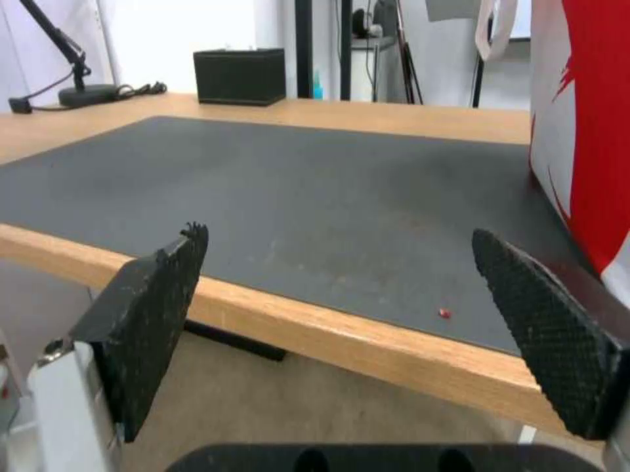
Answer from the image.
How far back from the lens is the small red scrap at [445, 313]? Answer in metres. Number only. -> 0.241
Please compare pixel [200, 303] and the black tissue box at [239, 75] and say which is nearer to the camera. -> pixel [200, 303]
I'd like the distance from the camera to pixel [424, 145]. Answer in metres. Number only. -> 0.521
Tell me the distance from the viewpoint to pixel [115, 73]. Answer in metres. Number only. -> 1.070
Is pixel [71, 135] more distant from the camera than 0.86 metres? -> No.
